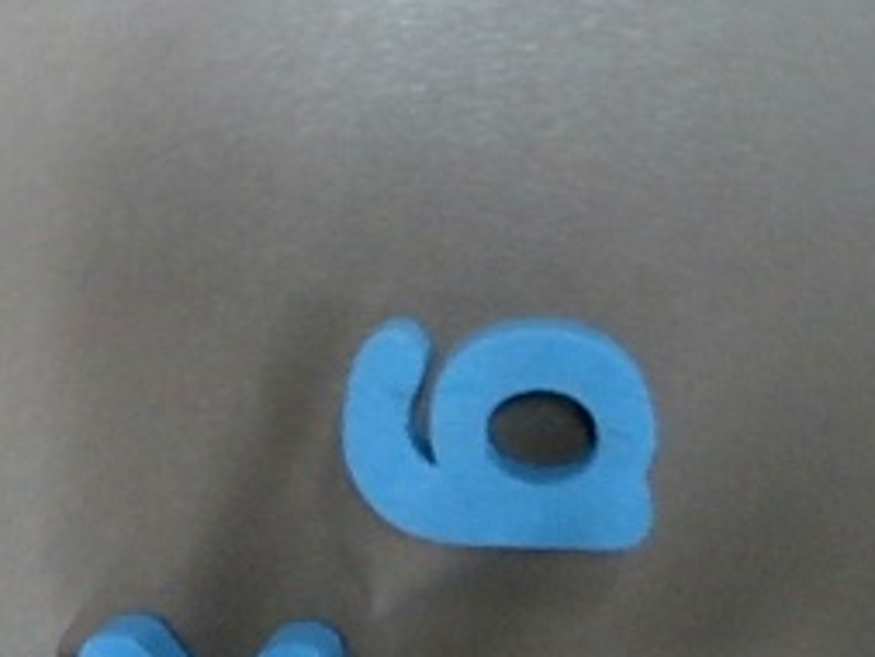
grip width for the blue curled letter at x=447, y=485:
0.9 in
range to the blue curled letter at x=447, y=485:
5.5 in
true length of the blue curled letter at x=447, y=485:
1.3 in
